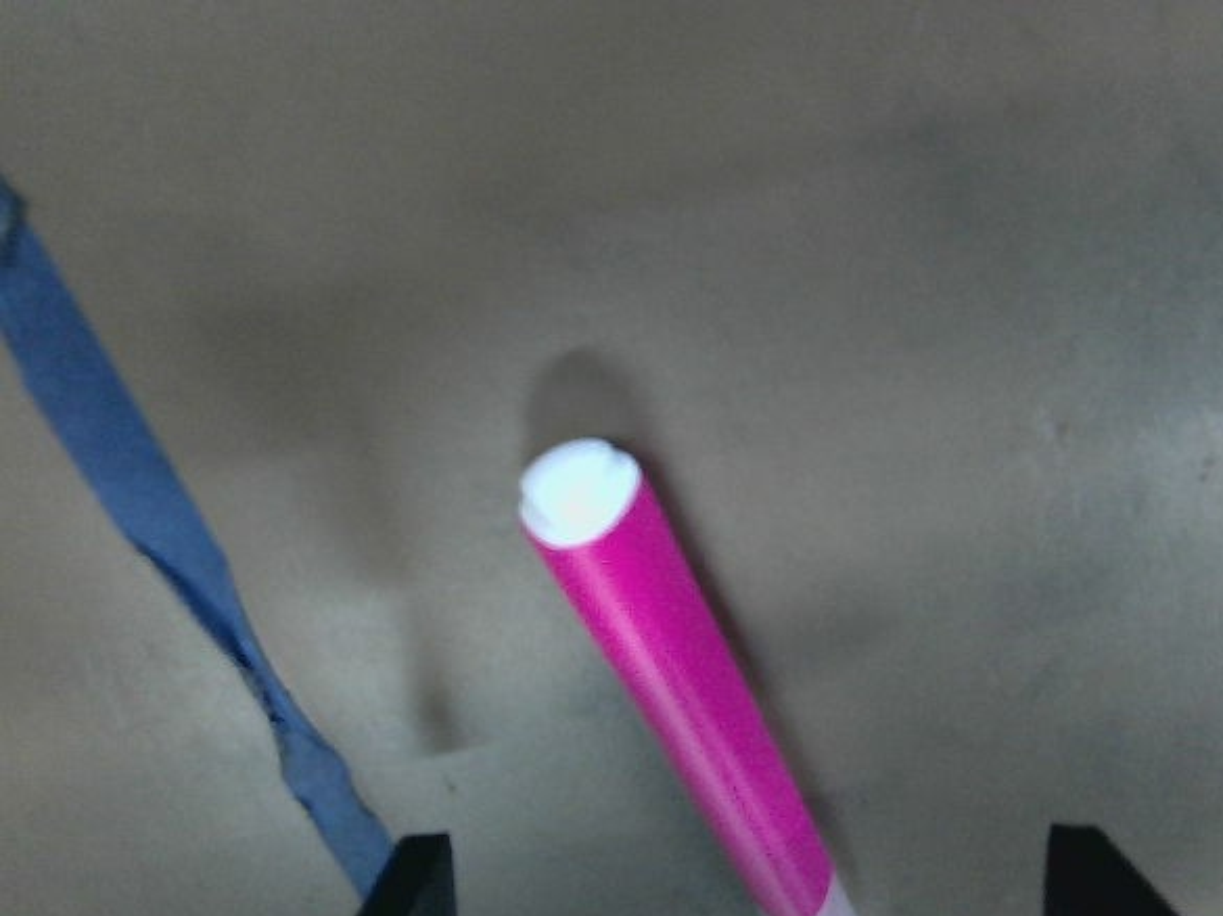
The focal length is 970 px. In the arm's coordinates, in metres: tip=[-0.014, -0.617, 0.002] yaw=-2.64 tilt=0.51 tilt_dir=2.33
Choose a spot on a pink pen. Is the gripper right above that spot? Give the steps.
Pink pen: at (592, 517)
Going straight down, the gripper lands at: (746, 859)
Gap right in the picture ≈ -0.021 m
Gap up in the picture ≈ 0.074 m
Picture right, in the arm's axes = (cos(yaw), sin(yaw)) = (cos(-2.64), sin(-2.64)) = (-0.877, -0.481)
Picture up, in the arm's axes = (-sin(yaw), cos(yaw)) = (0.481, -0.877)
Move = gap right * picture right + gap up * picture up = -0.021 * (-0.877, -0.481) + 0.074 * (0.481, -0.877) = (0.054, -0.055) m
New position = tip + move = (-0.014, -0.617) + (0.054, -0.055) = (0.040, -0.672) m
Length of the move = sqrt(0.054^2 + (-0.055)^2) = 0.077 m
Lined up (within 0.02 m)? 0.077 >= 0.02, so no
